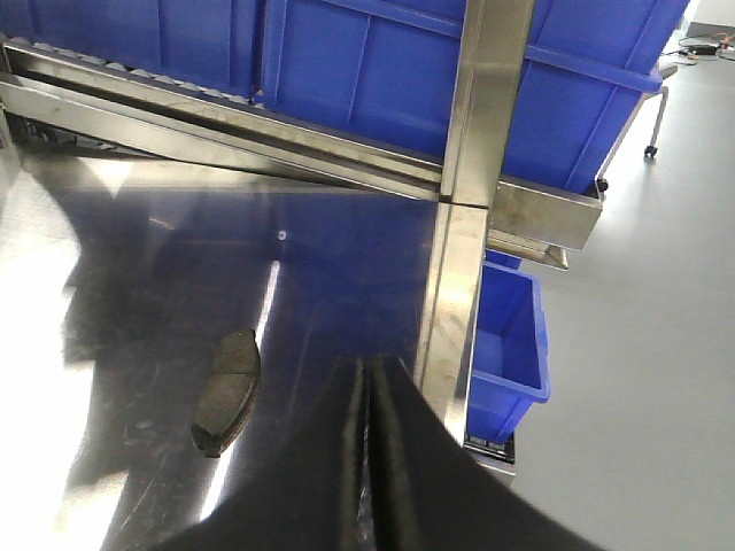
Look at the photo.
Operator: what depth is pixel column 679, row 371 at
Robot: Approx. 158.7 centimetres.
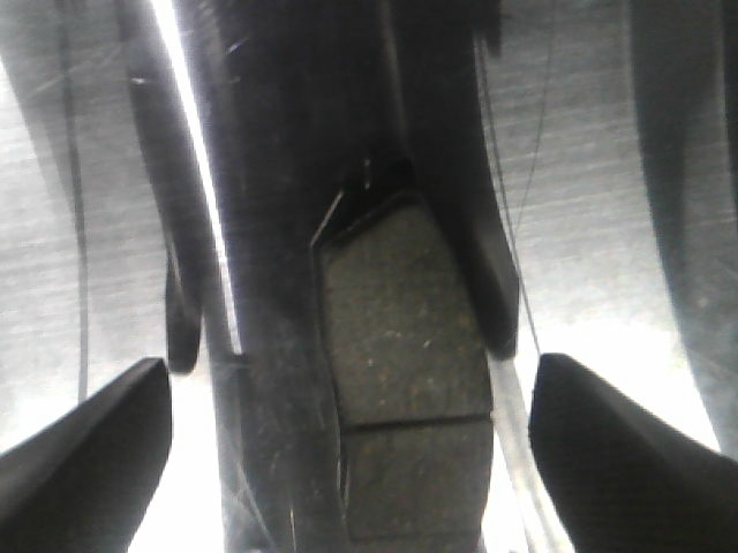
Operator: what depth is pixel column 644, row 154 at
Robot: Approx. 13.5 centimetres.
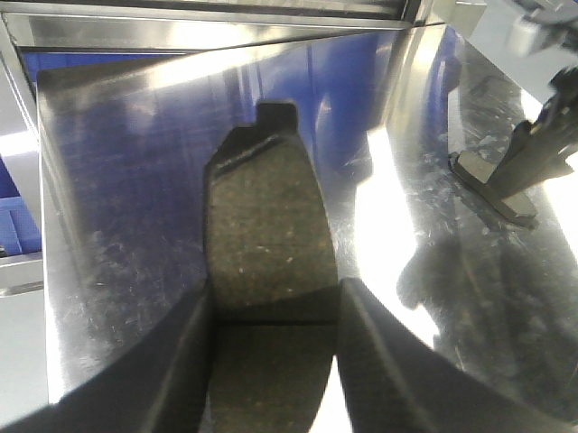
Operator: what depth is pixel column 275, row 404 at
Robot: Approx. 12.0 centimetres.
